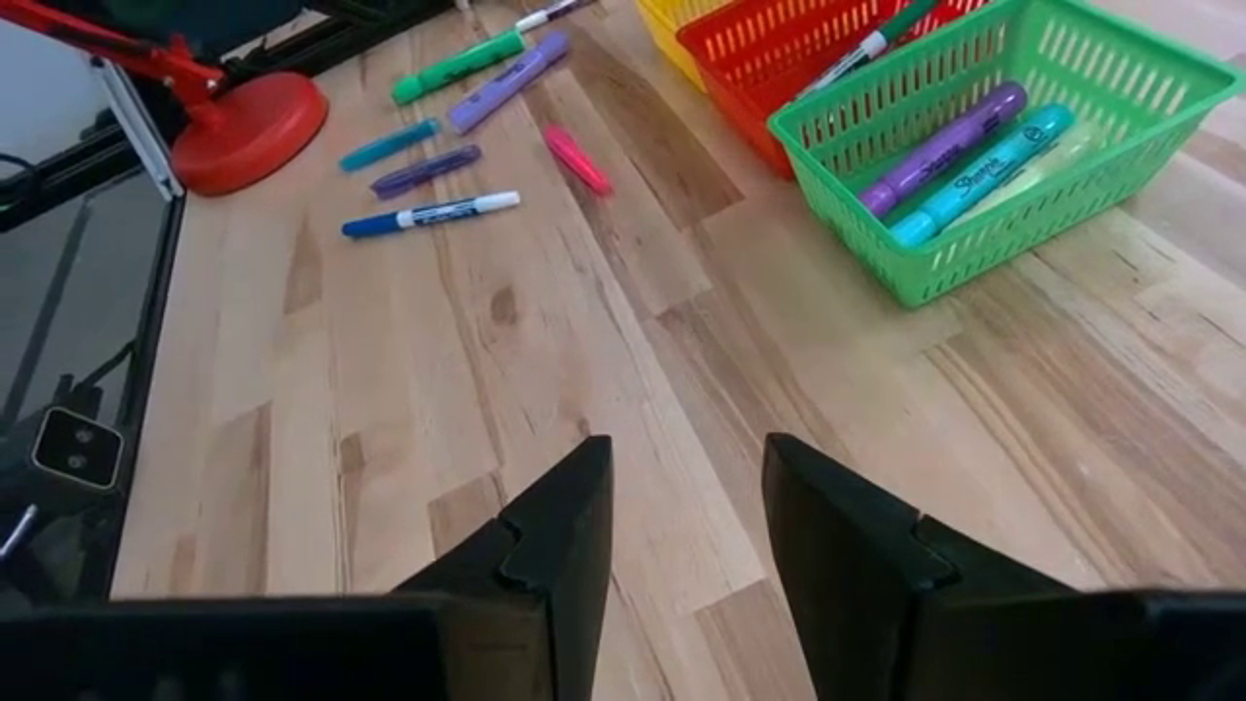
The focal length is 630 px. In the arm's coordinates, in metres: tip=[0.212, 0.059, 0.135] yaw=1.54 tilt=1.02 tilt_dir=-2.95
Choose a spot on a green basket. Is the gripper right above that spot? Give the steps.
Green basket: pixel (1087, 61)
Where the gripper would land: (804, 636)
Gap right in the image ≈ 0.169 m
Gap up in the image ≈ 0.230 m
Image right, in the arm's axes = (cos(yaw), sin(yaw)) = (cos(1.54), sin(1.54)) = (0.031, 1.000)
Image up, in the arm's axes = (-sin(yaw), cos(yaw)) = (-1.000, 0.031)
Move = gap right × image right + gap up × image up = 0.169 × (0.031, 1.000) + 0.230 × (-1.000, 0.031) = (-0.225, 0.176) m
Target = tip + move = (0.212, 0.059) + (-0.225, 0.176) = (-0.013, 0.235) m
Length of the move = √((-0.225)² + 0.176²) = 0.286 m
Lined up (within 0.02 m)? 0.286 ≥ 0.02, so no
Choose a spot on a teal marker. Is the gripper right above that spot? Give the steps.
Teal marker: pixel (1048, 123)
Where the gripper would land: (804, 636)
Gap right in the image ≈ 0.150 m
Gap up in the image ≈ 0.216 m
Image right, in the arm's axes = (cos(yaw), sin(yaw)) = (cos(1.54), sin(1.54)) = (0.031, 1.000)
Image up, in the arm's axes = (-sin(yaw), cos(yaw)) = (-1.000, 0.031)
Move = gap right × image right + gap up × image up = 0.150 × (0.031, 1.000) + 0.216 × (-1.000, 0.031) = (-0.211, 0.157) m
Target = tip + move = (0.212, 0.059) + (-0.211, 0.157) = (0.001, 0.216) m
Length of the move = √((-0.211)² + 0.157²) = 0.263 m
Lined up (within 0.02 m)? 0.263 ≥ 0.02, so no
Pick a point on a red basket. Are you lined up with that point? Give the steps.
Red basket: pixel (764, 45)
Where the gripper would land: (804, 636)
Gap right in the image ≈ 0.030 m, after correcting for the viewing angle (in raw pixels, the point is left of the landing spot)
Gap up in the image ≈ 0.337 m
Image right, in the arm's axes = (cos(yaw), sin(yaw)) = (cos(1.54), sin(1.54)) = (0.031, 1.000)
Image up, in the arm's axes = (-sin(yaw), cos(yaw)) = (-1.000, 0.031)
Move = gap right × image right + gap up × image up = 0.030 × (0.031, 1.000) + 0.337 × (-1.000, 0.031) = (-0.336, 0.040) m
Target = tip + move = (0.212, 0.059) + (-0.336, 0.040) = (-0.124, 0.099) m
Length of the move = √((-0.336)² + 0.040²) = 0.338 m
Lined up (within 0.02 m)? 0.338 ≥ 0.02, so no
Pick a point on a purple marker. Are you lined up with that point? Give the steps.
Purple marker: pixel (470, 113)
Where the gripper would land: (804, 636)
Gap right in the image ≈ -0.193 m
Gap up in the image ≈ 0.381 m
Image right, in the arm's axes = (cos(yaw), sin(yaw)) = (cos(1.54), sin(1.54)) = (0.031, 1.000)
Image up, in the arm's axes = (-sin(yaw), cos(yaw)) = (-1.000, 0.031)
Move = gap right × image right + gap up × image up = -0.193 × (0.031, 1.000) + 0.381 × (-1.000, 0.031) = (-0.387, -0.181) m
Target = tip + move = (0.212, 0.059) + (-0.387, -0.181) = (-0.175, -0.122) m
Length of the move = √((-0.387)² + (-0.181)²) = 0.427 m
Lined up (within 0.02 m)? 0.427 ≥ 0.02, so no
